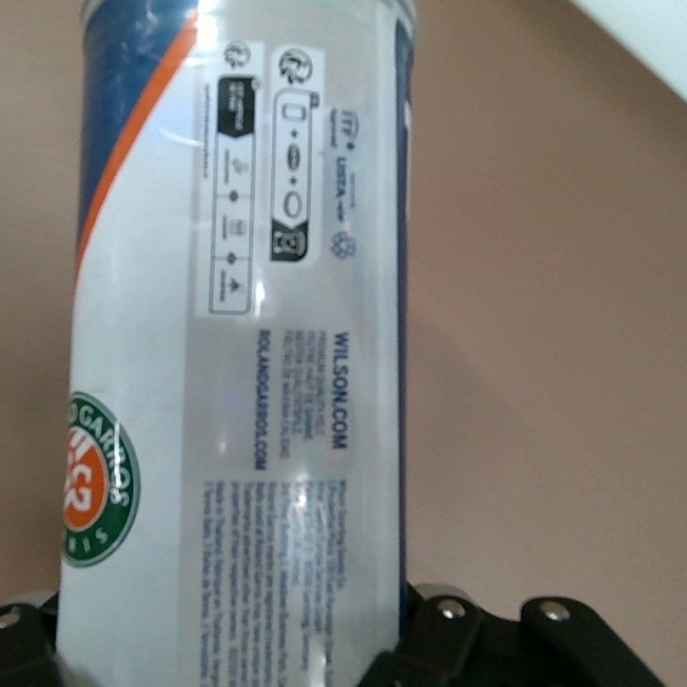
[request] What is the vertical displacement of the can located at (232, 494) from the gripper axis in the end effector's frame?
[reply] Up 4.3 cm.
